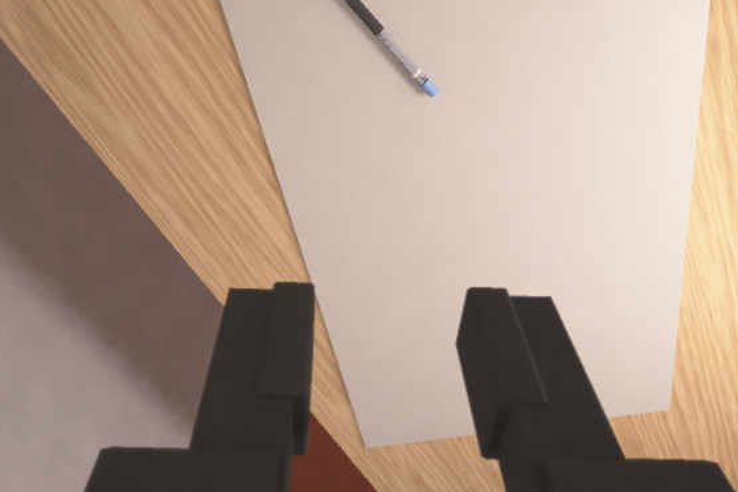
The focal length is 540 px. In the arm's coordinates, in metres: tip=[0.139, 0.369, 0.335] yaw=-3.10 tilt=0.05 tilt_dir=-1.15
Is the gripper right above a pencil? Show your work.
Pencil: at (370, 21)
Going straight down, the gripper lands at: (363, 17)
Error right in the image ~ 0.005 m
Error up in the image ~ -0.002 m
Image right, in the arm's axes = (cos(yaw), sin(yaw)) = (cos(-3.10), sin(-3.10)) = (-0.999, -0.042)
Image up, in the arm's axes = (-sin(yaw), cos(yaw)) = (0.042, -0.999)
Move = error right * image right + error up * image up = 0.005 * (-0.999, -0.042) + (-0.002) * (0.042, -0.999) = (-0.005, 0.002) m
Target = tip + move = (0.139, 0.369) + (-0.005, 0.002) = (0.134, 0.371) m
Distance to move = sqrt((-0.005)**2 + 0.002**2) = 0.005 m
Lined up (within 0.02 m)? 0.005 < 0.02, so yes
